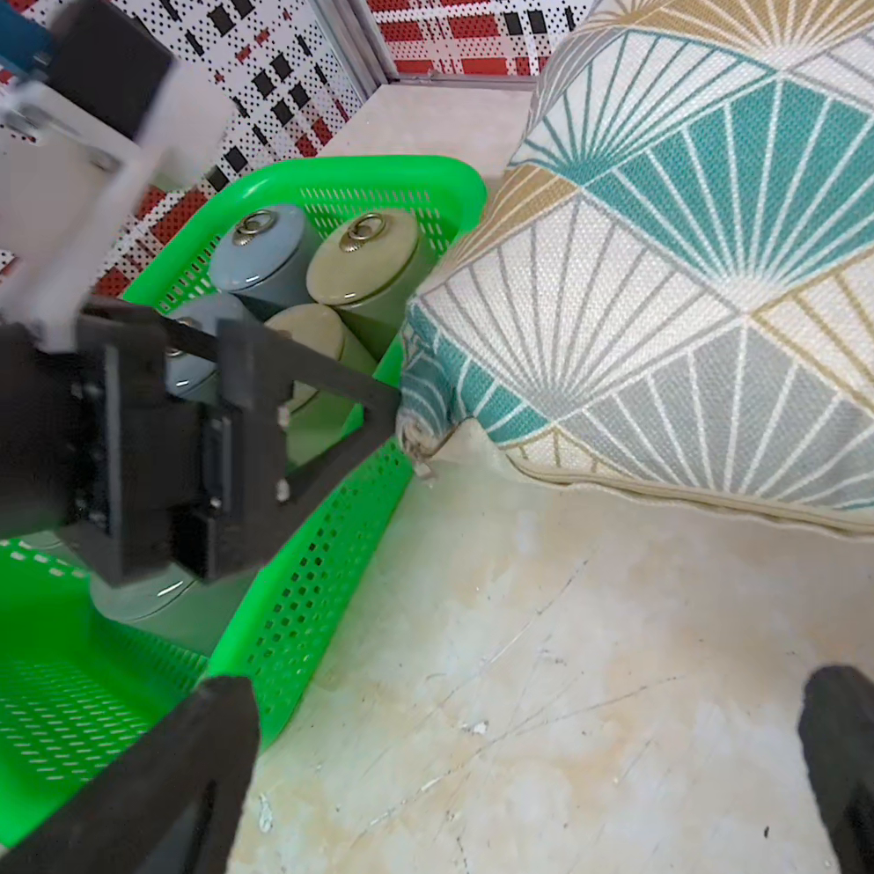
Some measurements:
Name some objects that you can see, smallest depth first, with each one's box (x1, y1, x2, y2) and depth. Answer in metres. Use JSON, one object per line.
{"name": "grey lidded canister", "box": [306, 209, 435, 358], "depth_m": 0.357}
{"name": "grey lidded canister", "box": [209, 204, 319, 320], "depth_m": 0.408}

